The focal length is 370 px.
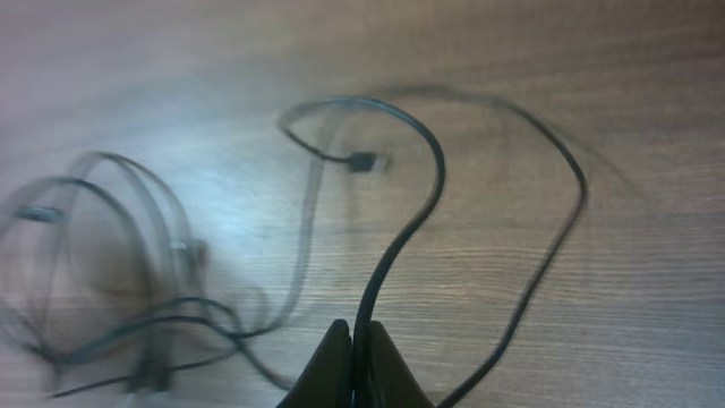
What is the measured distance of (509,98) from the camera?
24.2 centimetres

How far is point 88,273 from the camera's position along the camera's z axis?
1.080ft

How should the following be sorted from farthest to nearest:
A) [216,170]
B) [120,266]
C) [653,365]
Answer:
[120,266] > [216,170] > [653,365]

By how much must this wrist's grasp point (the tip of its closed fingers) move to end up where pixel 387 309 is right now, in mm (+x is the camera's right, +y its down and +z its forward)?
(20, 40, 161)

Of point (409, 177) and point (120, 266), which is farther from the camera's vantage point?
point (120, 266)

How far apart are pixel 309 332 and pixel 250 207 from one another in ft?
0.346

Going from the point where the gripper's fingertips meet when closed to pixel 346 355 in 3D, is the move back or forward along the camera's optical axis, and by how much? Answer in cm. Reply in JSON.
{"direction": "back", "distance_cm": 2.0}

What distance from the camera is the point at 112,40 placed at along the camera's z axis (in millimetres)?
336

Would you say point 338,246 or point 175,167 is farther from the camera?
point 175,167

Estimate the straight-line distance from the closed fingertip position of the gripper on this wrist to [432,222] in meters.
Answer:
0.166

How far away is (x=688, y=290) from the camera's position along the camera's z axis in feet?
0.691

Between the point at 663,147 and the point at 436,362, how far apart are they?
7.59 inches

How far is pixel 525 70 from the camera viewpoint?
9.44 inches

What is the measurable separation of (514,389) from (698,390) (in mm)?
97

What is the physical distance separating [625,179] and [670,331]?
0.092 m

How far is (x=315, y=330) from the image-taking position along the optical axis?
270 mm

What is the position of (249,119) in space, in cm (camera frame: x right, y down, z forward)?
(-8.7, -6.7, 29.3)

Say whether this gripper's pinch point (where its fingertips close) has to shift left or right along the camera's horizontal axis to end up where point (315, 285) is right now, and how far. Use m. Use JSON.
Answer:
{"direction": "left", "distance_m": 0.032}

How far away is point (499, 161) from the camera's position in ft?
0.793

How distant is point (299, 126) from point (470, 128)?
0.412 ft

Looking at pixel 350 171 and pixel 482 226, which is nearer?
pixel 482 226

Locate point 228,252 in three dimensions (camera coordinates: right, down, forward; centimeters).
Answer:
(-10.4, 3.9, 29.2)

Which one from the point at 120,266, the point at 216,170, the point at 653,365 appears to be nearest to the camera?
the point at 653,365

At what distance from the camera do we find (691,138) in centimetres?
21.4

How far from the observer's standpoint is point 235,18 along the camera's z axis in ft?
0.988

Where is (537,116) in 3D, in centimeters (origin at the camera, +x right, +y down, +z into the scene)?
(11.6, -5.6, 23.7)

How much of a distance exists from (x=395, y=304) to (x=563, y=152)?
0.148 meters
